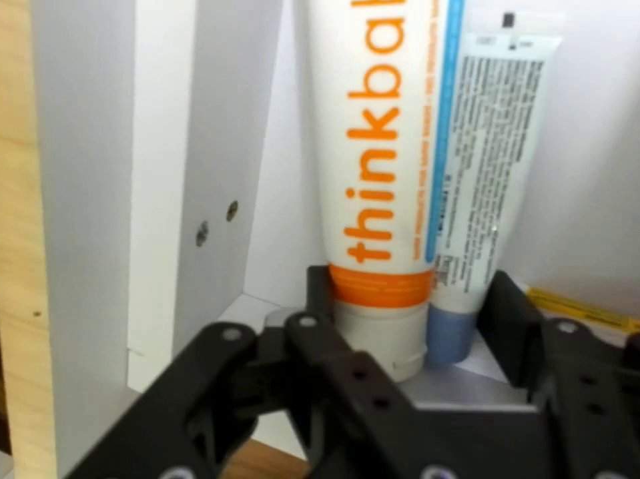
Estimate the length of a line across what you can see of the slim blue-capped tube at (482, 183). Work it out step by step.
Physical span ≈ 2.3 cm
Endpoints: (444, 178), (524, 190)
Apparent span = √((524 - 444)² + (190 - 178)²) = 81 px
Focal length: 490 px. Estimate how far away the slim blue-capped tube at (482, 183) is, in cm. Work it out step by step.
Distance from the camera = focal length × physical span / apparent span = 490 × 2.3 / 81 = 13.9 cm
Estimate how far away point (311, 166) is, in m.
0.173
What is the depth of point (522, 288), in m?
0.164
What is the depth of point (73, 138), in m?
0.109
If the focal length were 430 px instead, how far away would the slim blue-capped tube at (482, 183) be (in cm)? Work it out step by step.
Distance from the camera = focal length × physical span / apparent span = 430 × 2.3 / 81 = 12.2 cm
